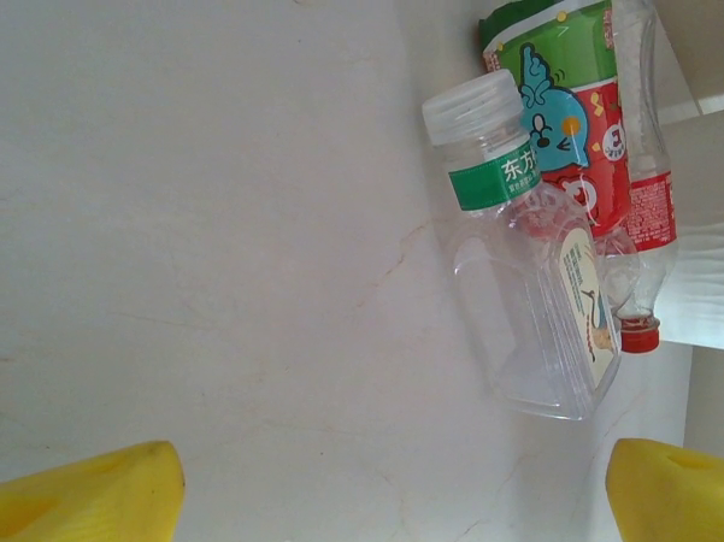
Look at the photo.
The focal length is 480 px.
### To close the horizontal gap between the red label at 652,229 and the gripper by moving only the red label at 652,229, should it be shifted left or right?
left

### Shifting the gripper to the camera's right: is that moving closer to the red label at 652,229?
yes

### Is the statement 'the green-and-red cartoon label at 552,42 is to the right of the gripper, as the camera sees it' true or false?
true

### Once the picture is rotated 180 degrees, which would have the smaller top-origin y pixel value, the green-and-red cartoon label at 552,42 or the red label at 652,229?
the red label

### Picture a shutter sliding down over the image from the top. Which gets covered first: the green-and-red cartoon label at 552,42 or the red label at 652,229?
the green-and-red cartoon label

